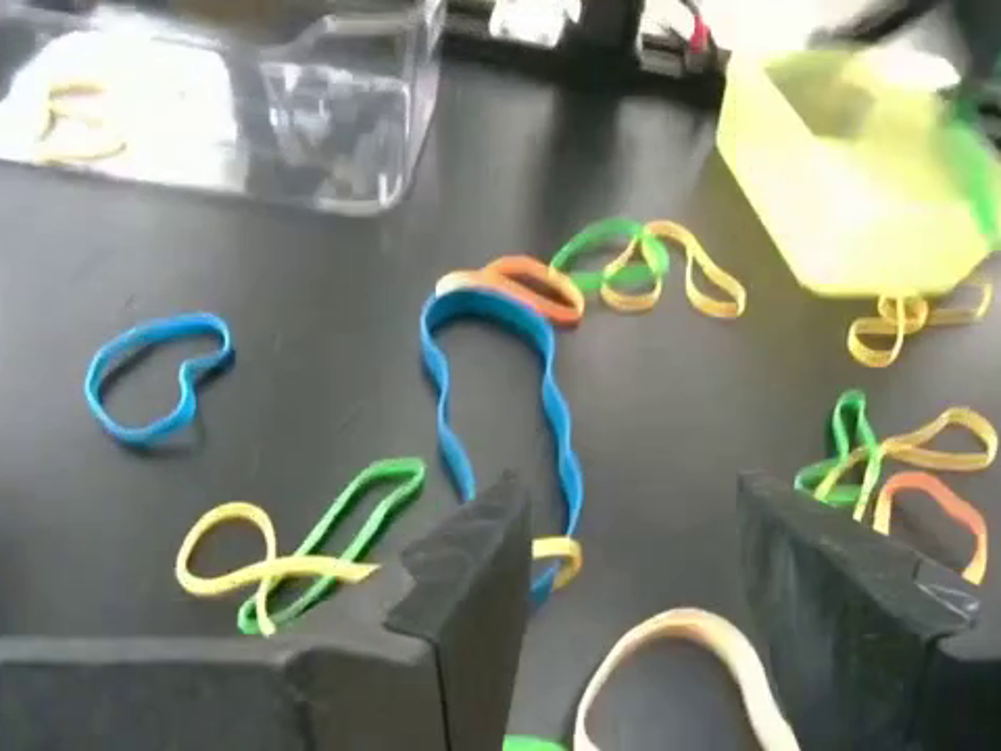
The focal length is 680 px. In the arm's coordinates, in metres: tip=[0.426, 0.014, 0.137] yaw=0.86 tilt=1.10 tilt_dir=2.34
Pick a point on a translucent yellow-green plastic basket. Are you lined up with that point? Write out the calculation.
Translucent yellow-green plastic basket: at (891, 167)
Where the gripper would land, going straight down: (533, 744)
Gap right in the picture ≈ 0.231 m
Gap up in the picture ≈ 0.366 m
Picture right, in the arm's axes = (cos(yaw), sin(yaw)) = (cos(0.86), sin(0.86)) = (0.652, 0.758)
Picture up, in the arm's axes = (-sin(yaw), cos(yaw)) = (-0.758, 0.652)
Move = gap right × picture right + gap up × picture up = 0.231 × (0.652, 0.758) + 0.366 × (-0.758, 0.652) = (-0.127, 0.414) m
New position = tip + move = (0.426, 0.014) + (-0.127, 0.414) = (0.299, 0.428) m
Length of the move = √((-0.127)² + 0.414²) = 0.433 m
Lined up (within 0.02 m)? 0.433 ≥ 0.02, so no
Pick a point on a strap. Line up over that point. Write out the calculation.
Strap: at (197, 324)
Where the gripper would land, going straight down: (533, 744)
Gap right in the picture ≈ -0.154 m
Gap up in the picture ≈ 0.155 m
Picture right, in the arm's axes = (cos(yaw), sin(yaw)) = (cos(0.86), sin(0.86)) = (0.652, 0.758)
Picture up, in the arm's axes = (-sin(yaw), cos(yaw)) = (-0.758, 0.652)
Move = gap right × picture right + gap up × picture up = -0.154 × (0.652, 0.758) + 0.155 × (-0.758, 0.652) = (-0.218, -0.016) m
New position = tip + move = (0.426, 0.014) + (-0.218, -0.016) = (0.208, -0.002) m
Length of the move = √((-0.218)² + (-0.016)²) = 0.219 m
Lined up before moving (within 0.02 m)? 0.219 ≥ 0.02, so no
